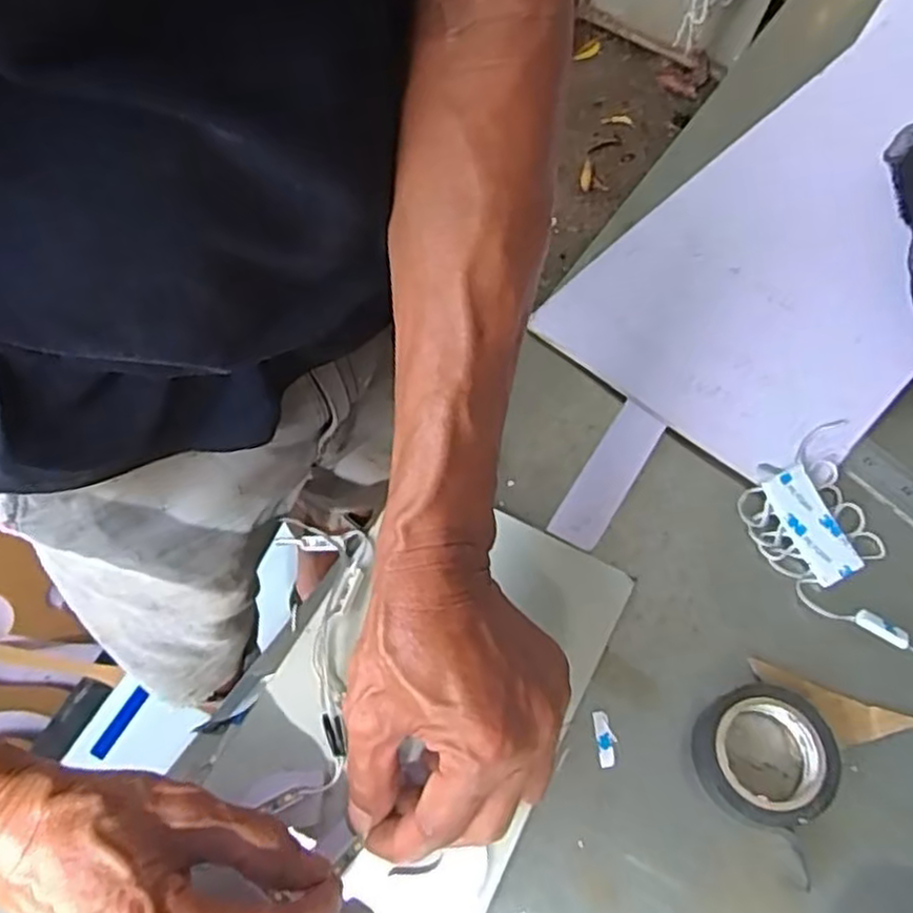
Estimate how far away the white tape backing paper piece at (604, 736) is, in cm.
36.2
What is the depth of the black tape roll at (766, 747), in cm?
35.0
